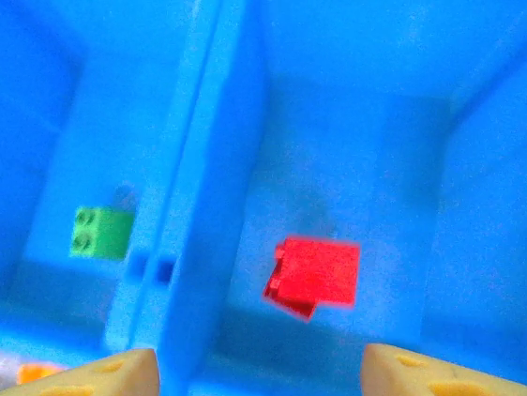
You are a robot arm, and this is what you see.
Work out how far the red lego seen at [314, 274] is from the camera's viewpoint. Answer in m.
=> 0.185 m
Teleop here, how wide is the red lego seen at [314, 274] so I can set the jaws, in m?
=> 0.046 m
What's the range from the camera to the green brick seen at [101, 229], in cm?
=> 23.2 cm
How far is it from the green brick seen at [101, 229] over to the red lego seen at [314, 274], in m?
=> 0.138 m
